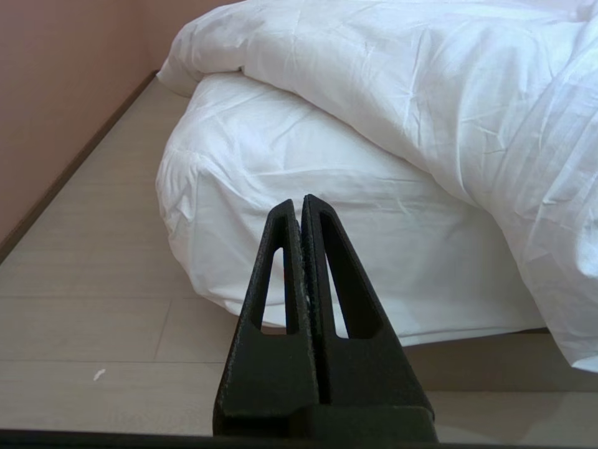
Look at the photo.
Judging from the image, how far is the duvet at (456, 93) from pixel (512, 418) in cm? Use a full sentence.
In the real scene, the duvet at (456, 93) and pixel (512, 418) are separated by 68.0 cm, point to point.
Distance between pixel (441, 310) and pixel (122, 274) please
(Unit: cm) Use a full sentence.
The actual distance between pixel (441, 310) and pixel (122, 274) is close to 87.4 cm.
Estimate how far from the lens pixel (0, 32) is. (Unit: cm) Use a full sentence.
In camera coordinates, pixel (0, 32) has a depth of 117.4 cm.
From where the camera stands, is pixel (512, 418) or the duvet at (456, 93) closer? Use a full sentence.
Between the duvet at (456, 93) and pixel (512, 418), the nearer to the camera turns out to be the duvet at (456, 93).
Pixel (418, 70) to pixel (152, 375), how far in cm? Use a full sentence.
A straight line from pixel (418, 70) to pixel (152, 375) would be 78.8 cm long.
Can you tell how far pixel (152, 375) is from the camera in cm? Use a full sentence.
Measured from the camera, pixel (152, 375) is 86.8 cm away.
